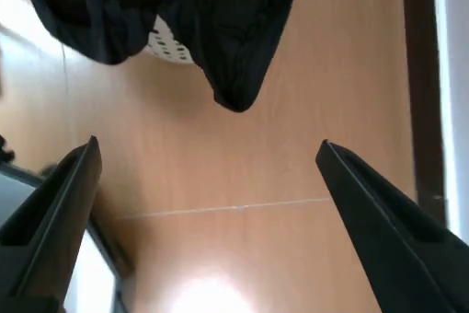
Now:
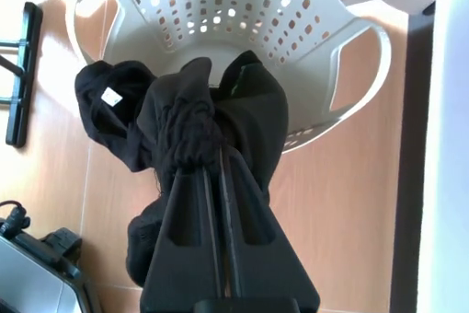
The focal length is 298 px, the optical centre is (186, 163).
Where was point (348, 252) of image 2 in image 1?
[363, 132]
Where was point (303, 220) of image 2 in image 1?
[308, 107]
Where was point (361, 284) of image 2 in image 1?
[381, 162]
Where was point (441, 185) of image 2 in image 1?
[457, 24]
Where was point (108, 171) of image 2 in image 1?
[92, 99]
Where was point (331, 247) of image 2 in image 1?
[343, 130]
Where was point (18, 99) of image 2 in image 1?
out of view
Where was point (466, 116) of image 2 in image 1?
out of view
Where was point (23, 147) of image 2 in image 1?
out of view
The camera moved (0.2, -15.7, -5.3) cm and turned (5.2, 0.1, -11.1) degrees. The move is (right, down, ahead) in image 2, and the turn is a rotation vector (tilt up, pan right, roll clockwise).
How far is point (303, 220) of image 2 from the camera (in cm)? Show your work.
Same point in image 1: (308, 107)
Lens distortion: small
Corrected for the turn = (308, 107) rotated by (-5.2, -0.1, 11.1) degrees = (312, 159)
Shift in y = 159 − 220 = -61 px
Pixels from centre = 159 − 163 = -4 px
Depth = (focal length × move down − pixels from centre × move ahead) / shift = (298 × (-15.7) − (-4) × (-5.3)) / (-61) = (-4678.6 − 21.2) / (-61) = -4699.8 / (-61) = 77.0 cm
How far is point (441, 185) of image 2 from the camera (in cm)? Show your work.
Same point in image 1: (457, 24)
Lens distortion: too large to triangulate
Depth by eye ≈ 63.1 cm
